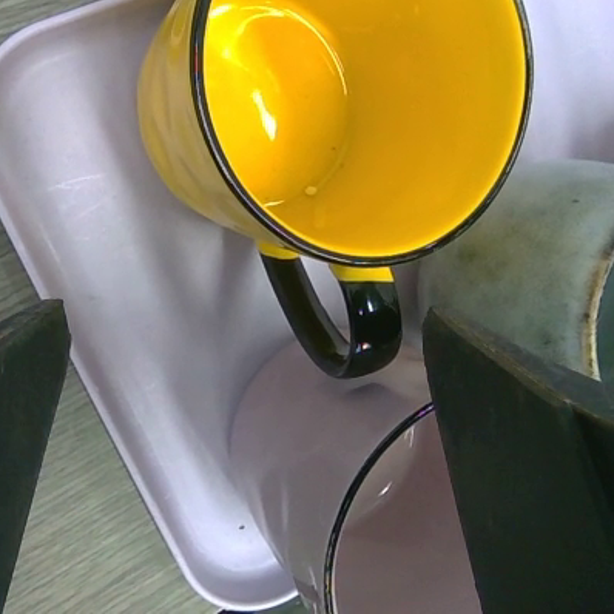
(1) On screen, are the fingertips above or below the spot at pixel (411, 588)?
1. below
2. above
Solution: 2
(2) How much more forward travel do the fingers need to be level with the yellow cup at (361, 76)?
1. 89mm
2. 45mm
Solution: 1
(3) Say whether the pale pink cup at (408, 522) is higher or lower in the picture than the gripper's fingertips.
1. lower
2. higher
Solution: 1
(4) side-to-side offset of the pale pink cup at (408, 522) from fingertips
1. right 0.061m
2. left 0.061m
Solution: 1
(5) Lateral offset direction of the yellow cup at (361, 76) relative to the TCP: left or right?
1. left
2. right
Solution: 2
